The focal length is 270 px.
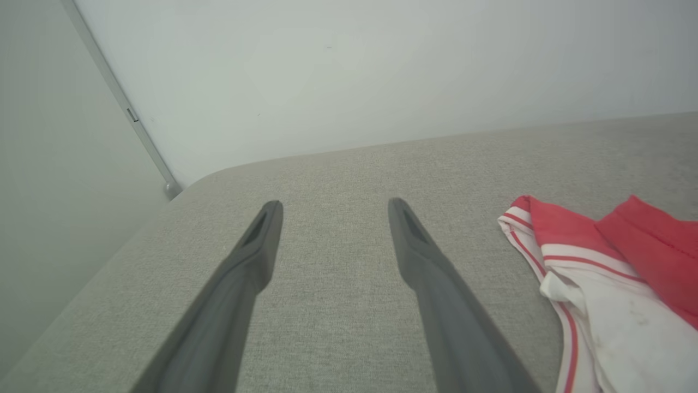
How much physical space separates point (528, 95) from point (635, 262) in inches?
20.74

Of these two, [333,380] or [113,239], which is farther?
[113,239]

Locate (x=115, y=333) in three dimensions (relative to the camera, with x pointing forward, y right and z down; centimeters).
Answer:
(23.5, -21.6, 13.5)

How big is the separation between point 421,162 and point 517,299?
230 millimetres

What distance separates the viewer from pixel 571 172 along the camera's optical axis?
299mm

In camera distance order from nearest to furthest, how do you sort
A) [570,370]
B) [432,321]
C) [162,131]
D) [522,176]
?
[432,321] < [570,370] < [522,176] < [162,131]

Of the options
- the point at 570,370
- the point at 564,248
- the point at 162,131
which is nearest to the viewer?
the point at 570,370

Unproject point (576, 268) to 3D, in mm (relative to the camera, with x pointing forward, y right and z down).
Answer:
(182, 162, 56)

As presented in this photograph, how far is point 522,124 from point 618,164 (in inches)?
14.01

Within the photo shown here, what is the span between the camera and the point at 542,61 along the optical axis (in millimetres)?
542

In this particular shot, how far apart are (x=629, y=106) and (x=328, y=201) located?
728 mm

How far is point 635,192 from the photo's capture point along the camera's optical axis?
0.252 metres

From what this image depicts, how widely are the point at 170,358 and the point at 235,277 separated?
2.4 cm

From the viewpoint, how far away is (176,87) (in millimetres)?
663

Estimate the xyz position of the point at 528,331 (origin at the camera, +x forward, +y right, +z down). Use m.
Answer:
(0.176, 0.123, 0.097)

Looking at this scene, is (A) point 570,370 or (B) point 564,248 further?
(B) point 564,248

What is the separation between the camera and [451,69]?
572 millimetres

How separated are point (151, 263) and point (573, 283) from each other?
0.412 m

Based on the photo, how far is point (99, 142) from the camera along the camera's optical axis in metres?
0.613

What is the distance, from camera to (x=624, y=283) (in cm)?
17.3

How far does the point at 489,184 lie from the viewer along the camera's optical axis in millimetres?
306

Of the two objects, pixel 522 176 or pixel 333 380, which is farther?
pixel 522 176

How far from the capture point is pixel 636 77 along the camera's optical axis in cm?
53.3
